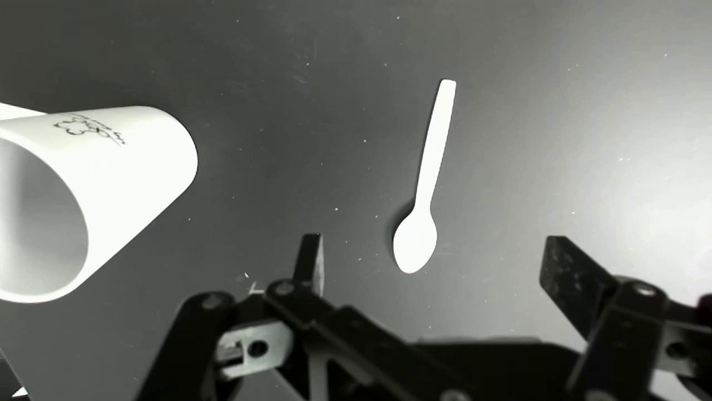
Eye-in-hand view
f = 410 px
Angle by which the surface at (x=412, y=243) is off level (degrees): 1
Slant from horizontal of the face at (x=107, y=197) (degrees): 85
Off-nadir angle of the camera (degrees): 21
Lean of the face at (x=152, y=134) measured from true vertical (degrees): 7
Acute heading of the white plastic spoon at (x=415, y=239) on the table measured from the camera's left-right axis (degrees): 88
